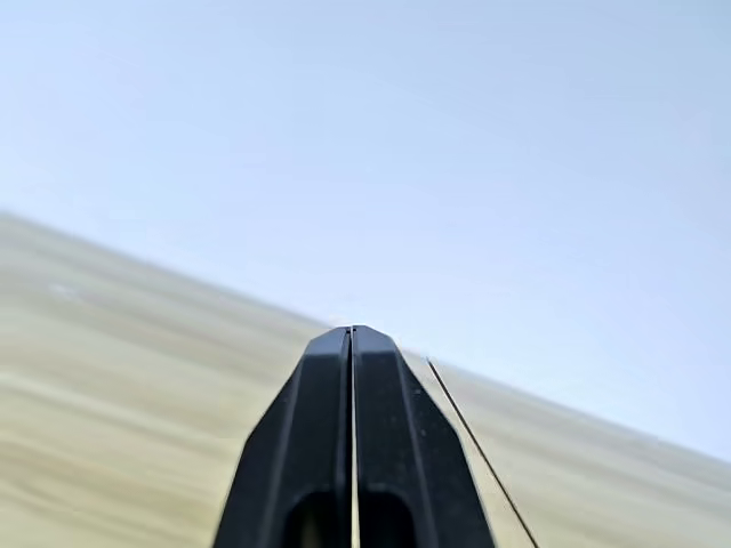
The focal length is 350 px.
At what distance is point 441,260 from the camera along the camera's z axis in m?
0.524

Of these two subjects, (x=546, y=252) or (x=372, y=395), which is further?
(x=546, y=252)

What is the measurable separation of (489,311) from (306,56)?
439mm

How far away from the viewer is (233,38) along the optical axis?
1.428ft

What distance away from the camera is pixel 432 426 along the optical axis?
0.062 metres

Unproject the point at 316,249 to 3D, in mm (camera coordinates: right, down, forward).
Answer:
(-69, -70, 513)

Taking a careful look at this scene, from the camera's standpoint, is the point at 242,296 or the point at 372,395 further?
the point at 242,296

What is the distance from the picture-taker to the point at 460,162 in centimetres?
48.5

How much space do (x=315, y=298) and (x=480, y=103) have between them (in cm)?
35.5

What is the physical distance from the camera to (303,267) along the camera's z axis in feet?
1.702

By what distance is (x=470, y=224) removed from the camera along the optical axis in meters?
0.509

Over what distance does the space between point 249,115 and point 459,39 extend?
0.289m

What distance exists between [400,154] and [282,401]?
1.551 feet

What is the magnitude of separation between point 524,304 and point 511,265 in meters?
0.068

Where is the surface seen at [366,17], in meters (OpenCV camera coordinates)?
(0.003, -0.349, 0.434)

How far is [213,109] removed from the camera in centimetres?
45.7

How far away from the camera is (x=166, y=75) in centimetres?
44.5

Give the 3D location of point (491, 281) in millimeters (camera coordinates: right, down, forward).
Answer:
(197, -23, 534)

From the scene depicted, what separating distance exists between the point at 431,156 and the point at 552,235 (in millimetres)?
216

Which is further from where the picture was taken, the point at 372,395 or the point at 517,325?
the point at 517,325

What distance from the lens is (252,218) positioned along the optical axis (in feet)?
1.635
